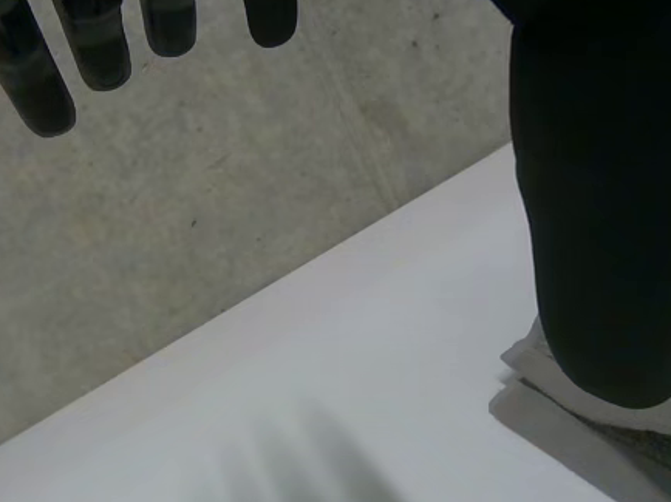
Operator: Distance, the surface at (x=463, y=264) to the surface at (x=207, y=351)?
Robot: 10.1 in
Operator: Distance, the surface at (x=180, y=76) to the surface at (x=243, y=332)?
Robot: 10.5 in
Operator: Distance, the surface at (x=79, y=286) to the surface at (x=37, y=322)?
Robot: 2.2 in
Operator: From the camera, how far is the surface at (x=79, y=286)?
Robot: 23.8 in
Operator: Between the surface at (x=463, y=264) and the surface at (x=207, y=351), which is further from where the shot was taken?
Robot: The surface at (x=207, y=351)
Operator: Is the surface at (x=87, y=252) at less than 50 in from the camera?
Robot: Yes
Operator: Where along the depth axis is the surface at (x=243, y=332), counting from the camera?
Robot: 22.8 in
